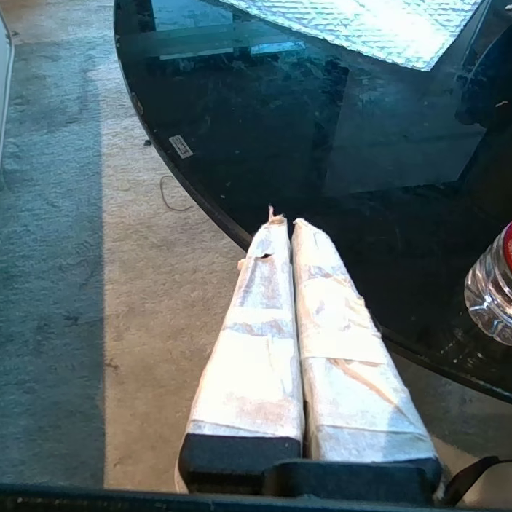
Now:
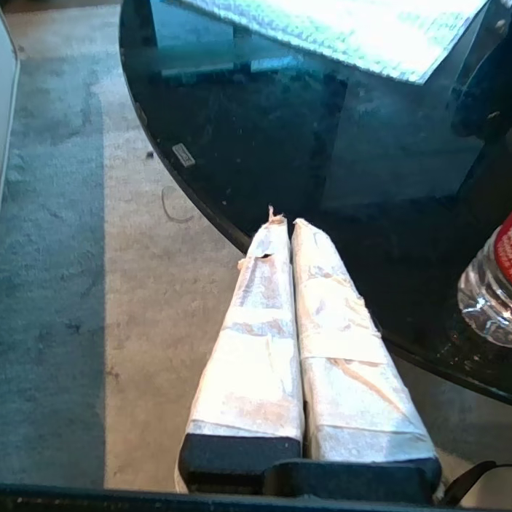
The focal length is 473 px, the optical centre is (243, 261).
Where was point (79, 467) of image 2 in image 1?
[79, 459]
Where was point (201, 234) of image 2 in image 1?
[200, 224]
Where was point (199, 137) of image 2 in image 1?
[197, 127]
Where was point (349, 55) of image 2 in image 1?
[352, 42]
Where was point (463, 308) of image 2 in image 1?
[469, 306]
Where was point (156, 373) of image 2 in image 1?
[155, 365]
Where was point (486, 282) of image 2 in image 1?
[493, 278]
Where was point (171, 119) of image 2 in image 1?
[168, 108]
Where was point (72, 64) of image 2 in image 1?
[68, 49]
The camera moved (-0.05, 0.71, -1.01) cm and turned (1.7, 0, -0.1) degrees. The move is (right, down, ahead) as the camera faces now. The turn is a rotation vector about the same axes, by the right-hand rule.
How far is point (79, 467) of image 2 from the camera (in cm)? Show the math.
Match in image 1: (79, 459)
Lens distortion: small
With the camera's turn undone = (79, 459) rotated by (-1.7, 0, 0.1) degrees = (77, 475)
Shift in y = 475 − 467 = 8 px, too small to triangulate
Estimated depth ≈ 66.2 cm
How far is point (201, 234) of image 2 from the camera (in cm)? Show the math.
Match in image 1: (200, 224)
Lens distortion: small
With the camera's turn undone = (200, 224) rotated by (-1.7, 0, 0.1) degrees = (200, 238)
Shift in y = 238 − 234 = 4 px, too small to triangulate
Estimated depth ≈ 87.2 cm
